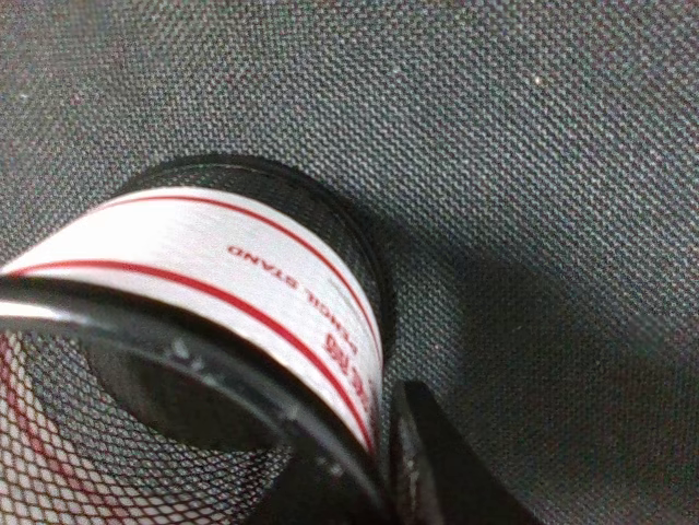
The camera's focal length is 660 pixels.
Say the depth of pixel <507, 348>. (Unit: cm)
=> 17.2 cm, roughly.
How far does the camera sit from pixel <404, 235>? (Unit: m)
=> Around 0.166 m.
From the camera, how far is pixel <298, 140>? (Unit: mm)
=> 163 mm from the camera.
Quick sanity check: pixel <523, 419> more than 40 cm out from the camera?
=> no
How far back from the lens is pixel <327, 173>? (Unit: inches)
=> It's 6.5 in away.
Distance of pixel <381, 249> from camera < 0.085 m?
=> no
